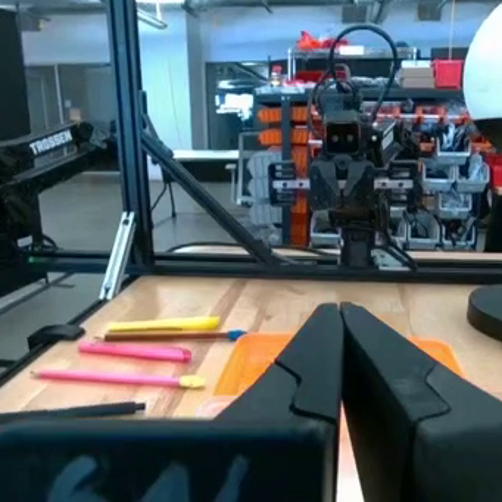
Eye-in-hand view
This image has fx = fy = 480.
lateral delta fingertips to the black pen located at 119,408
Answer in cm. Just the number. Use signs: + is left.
+16.4
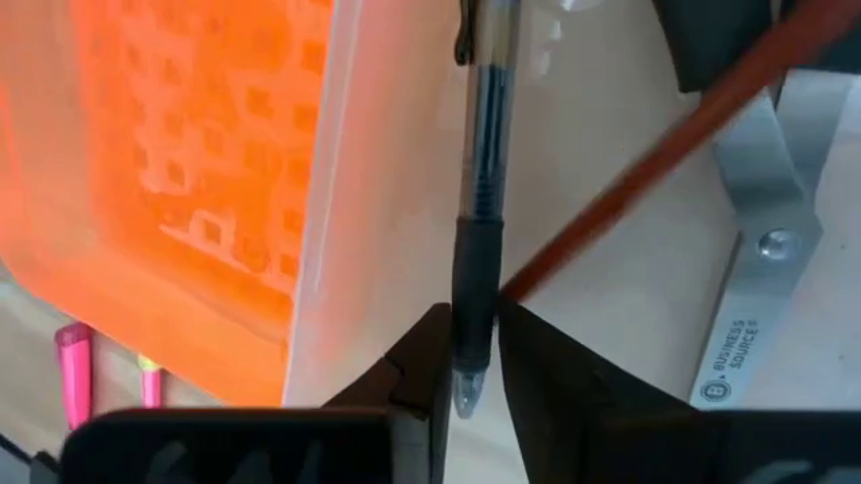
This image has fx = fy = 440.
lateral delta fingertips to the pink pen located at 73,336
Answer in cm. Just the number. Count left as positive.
+19.0
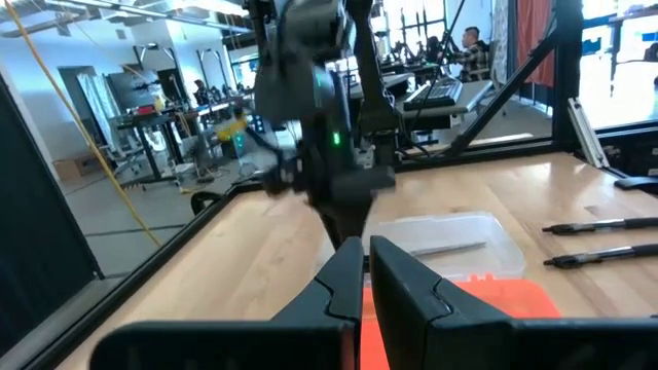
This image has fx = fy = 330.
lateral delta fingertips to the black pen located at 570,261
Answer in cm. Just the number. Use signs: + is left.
-24.8
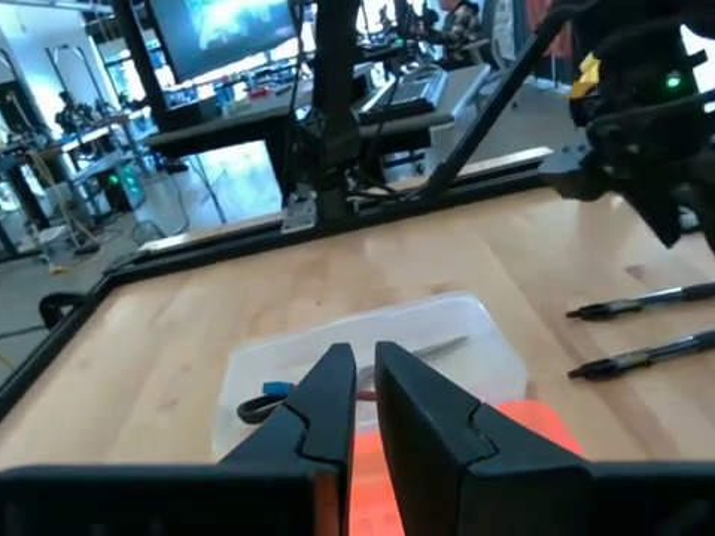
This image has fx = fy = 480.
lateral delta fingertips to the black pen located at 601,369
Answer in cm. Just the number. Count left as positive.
-19.1
